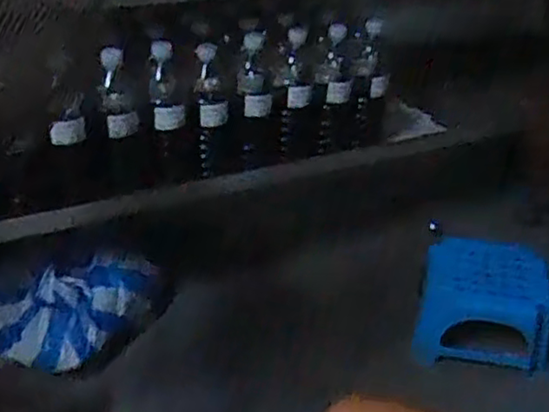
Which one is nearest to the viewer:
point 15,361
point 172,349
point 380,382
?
point 15,361

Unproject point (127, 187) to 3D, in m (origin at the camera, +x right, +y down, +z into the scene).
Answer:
(-0.251, -0.032, 1.151)

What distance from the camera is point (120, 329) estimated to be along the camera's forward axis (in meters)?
1.235

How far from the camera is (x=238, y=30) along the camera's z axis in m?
1.158

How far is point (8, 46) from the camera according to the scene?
36.12 inches

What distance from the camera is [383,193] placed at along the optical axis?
1436 mm

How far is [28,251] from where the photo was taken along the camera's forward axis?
1.132 m

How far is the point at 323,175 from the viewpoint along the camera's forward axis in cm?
130.1

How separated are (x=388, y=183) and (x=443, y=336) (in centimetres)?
36.1

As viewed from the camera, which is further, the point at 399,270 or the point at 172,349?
the point at 399,270

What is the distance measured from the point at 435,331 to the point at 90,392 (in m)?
0.639

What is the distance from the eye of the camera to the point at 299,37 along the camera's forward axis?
3.721ft

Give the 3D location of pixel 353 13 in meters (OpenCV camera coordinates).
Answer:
(0.141, -0.345, 1.170)

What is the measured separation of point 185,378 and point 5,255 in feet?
1.409

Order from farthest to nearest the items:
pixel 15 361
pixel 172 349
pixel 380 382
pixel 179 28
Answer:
pixel 380 382, pixel 172 349, pixel 15 361, pixel 179 28

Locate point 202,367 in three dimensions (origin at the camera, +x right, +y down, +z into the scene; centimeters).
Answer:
(-14.4, 32.5, 135.1)

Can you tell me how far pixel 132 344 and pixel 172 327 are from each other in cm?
8.7

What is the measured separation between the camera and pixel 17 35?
91.0 centimetres

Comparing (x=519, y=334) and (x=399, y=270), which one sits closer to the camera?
(x=519, y=334)

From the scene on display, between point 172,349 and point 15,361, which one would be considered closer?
point 15,361

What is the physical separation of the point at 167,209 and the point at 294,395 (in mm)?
487

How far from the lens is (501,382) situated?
1463mm

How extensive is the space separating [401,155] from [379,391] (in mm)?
534
